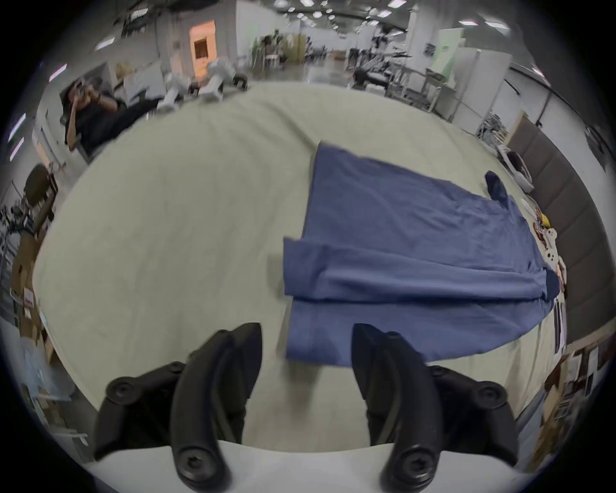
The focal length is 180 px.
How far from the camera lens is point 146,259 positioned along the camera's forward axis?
15.6 centimetres

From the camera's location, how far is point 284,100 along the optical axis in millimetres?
424

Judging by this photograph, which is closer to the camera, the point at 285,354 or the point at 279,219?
the point at 285,354

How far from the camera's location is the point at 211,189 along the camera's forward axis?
0.696 feet

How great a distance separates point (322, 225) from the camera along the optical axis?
193 millimetres

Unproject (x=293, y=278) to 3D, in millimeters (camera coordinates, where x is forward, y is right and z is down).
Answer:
(146, -12, 25)

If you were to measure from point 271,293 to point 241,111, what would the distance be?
46.8 centimetres

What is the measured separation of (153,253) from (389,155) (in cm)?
39.6

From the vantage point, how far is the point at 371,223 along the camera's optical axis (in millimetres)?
200

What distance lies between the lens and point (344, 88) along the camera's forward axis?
23.01 inches

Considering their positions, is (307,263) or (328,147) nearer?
(307,263)

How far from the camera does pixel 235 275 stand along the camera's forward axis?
0.16 meters

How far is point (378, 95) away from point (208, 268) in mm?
921

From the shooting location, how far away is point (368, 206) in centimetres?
21.3

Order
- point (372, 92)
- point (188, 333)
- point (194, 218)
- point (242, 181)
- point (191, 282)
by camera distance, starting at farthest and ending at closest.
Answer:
point (372, 92), point (242, 181), point (194, 218), point (191, 282), point (188, 333)

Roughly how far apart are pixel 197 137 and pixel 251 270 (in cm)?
33.7

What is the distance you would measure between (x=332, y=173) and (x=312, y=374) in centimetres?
23.2

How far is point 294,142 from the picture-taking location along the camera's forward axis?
0.28 m

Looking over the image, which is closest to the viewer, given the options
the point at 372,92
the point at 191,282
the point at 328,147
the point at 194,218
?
the point at 191,282

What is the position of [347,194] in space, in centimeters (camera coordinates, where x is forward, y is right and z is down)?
(21.8, 4.9, -6.6)

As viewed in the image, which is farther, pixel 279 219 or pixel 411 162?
pixel 411 162

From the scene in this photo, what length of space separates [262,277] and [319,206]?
0.333 ft

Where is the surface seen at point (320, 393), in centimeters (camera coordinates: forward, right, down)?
(11.6, 1.0, 11.8)
